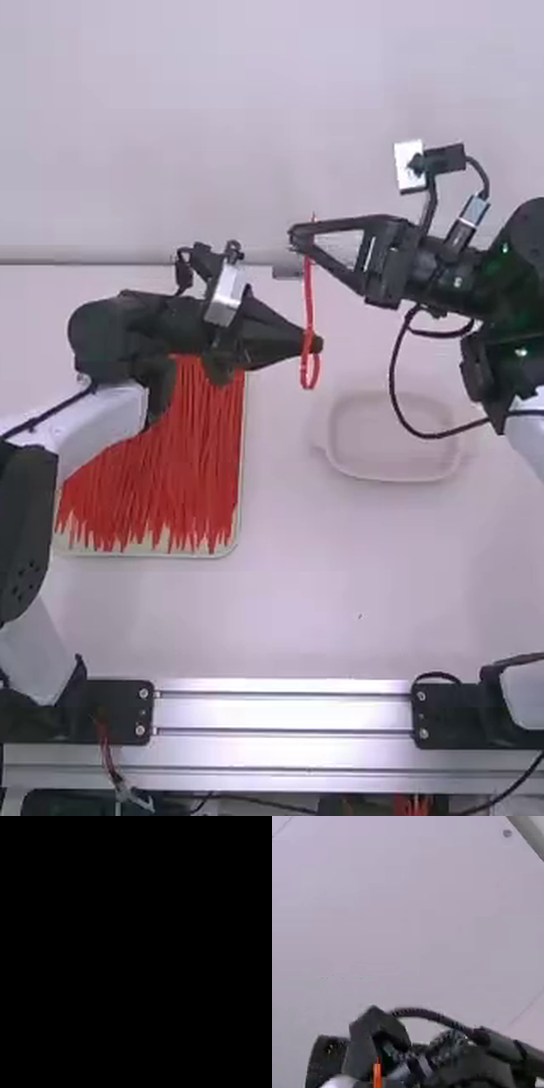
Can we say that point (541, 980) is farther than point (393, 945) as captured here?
Yes

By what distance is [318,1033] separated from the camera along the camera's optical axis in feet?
2.820

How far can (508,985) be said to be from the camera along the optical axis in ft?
2.989

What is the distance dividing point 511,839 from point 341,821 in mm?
332

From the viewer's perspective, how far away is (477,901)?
86.6cm

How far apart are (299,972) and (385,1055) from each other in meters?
0.699

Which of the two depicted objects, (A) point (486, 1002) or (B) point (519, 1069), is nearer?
(B) point (519, 1069)

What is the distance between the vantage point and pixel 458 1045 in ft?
0.490

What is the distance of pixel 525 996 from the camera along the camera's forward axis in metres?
0.922

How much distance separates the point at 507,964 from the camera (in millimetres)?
902

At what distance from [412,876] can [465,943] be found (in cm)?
17.4

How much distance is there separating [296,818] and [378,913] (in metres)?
0.232

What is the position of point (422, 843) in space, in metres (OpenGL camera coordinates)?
(0.027, 0.208, -0.823)

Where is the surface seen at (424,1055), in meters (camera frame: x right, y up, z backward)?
(0.006, -0.036, -0.152)

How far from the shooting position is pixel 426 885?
0.841m

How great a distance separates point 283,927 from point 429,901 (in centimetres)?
28.6

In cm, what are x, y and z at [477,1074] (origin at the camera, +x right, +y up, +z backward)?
(3.0, -5.4, -19.2)

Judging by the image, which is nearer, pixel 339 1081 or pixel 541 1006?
pixel 339 1081

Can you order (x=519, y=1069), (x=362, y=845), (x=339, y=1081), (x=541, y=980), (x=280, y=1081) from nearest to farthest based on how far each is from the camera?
(x=339, y=1081)
(x=519, y=1069)
(x=362, y=845)
(x=280, y=1081)
(x=541, y=980)

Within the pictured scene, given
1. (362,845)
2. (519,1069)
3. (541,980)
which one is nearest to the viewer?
(519,1069)

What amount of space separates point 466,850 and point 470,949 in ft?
0.642

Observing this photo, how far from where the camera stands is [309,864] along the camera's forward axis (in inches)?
31.20

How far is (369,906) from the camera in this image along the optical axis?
0.828 m
